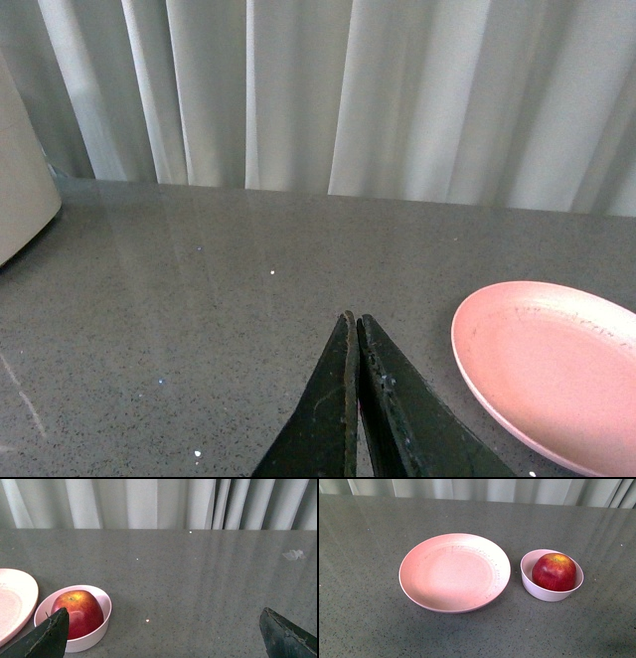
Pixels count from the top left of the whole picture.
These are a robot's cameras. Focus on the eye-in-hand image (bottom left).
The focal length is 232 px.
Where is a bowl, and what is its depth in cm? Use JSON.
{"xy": [91, 636], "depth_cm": 33.6}
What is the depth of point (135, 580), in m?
0.503
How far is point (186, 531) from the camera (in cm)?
72.1
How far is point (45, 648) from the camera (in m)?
0.080
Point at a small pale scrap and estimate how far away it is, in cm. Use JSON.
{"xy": [294, 555], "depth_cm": 59.0}
